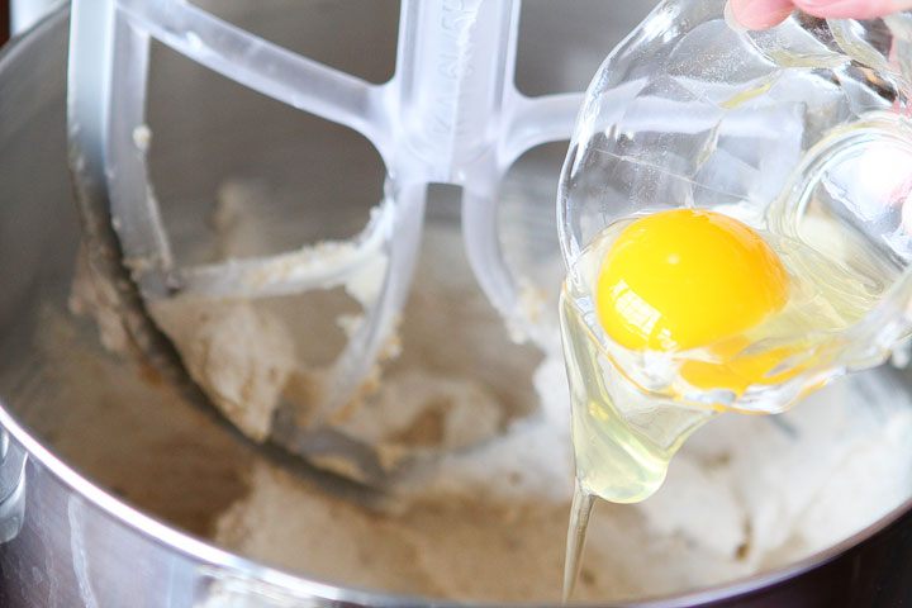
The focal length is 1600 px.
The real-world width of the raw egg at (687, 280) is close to 4cm.
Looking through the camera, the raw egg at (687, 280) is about 33cm away.
